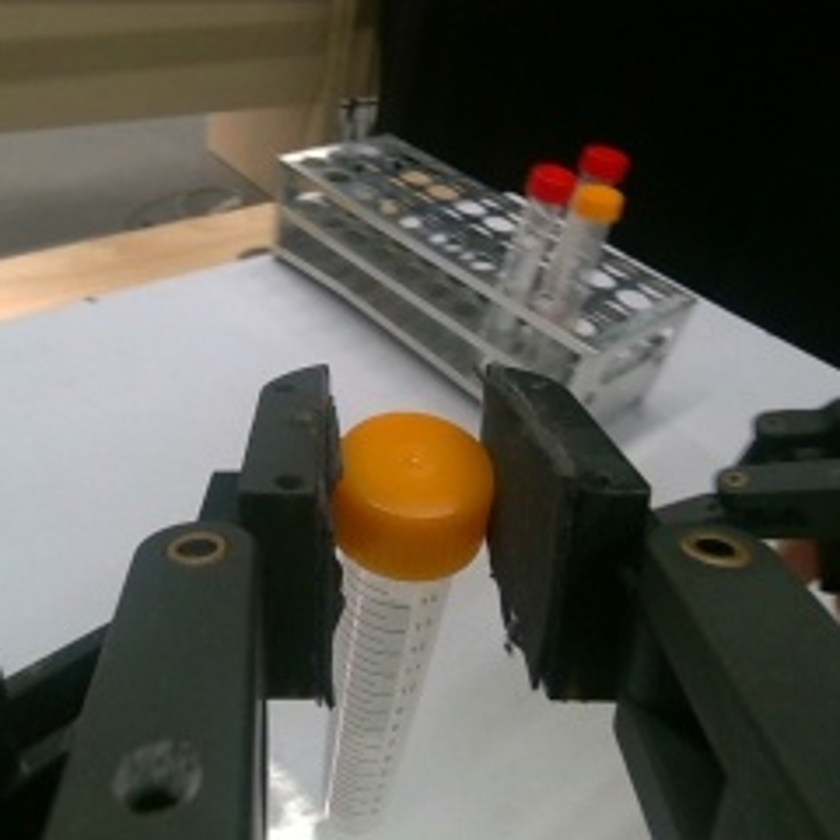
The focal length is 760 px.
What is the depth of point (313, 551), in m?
0.079
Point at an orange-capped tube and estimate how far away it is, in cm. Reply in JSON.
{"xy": [414, 495], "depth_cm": 9.2}
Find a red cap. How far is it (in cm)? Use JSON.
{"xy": [603, 159], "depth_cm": 38.3}
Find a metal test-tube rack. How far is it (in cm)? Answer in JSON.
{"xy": [393, 229], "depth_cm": 43.1}
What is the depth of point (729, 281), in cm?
109.0
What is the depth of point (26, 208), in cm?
197.3
